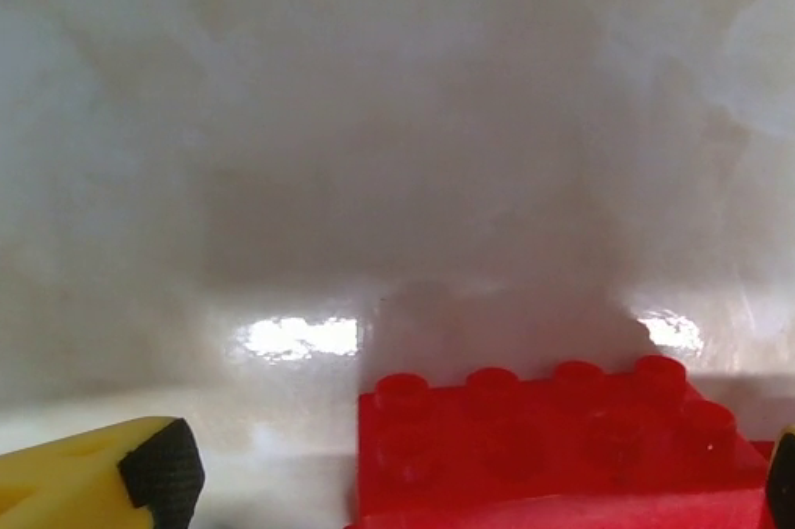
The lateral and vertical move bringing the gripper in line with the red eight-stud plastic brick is 0.015 m right and 0.001 m down.
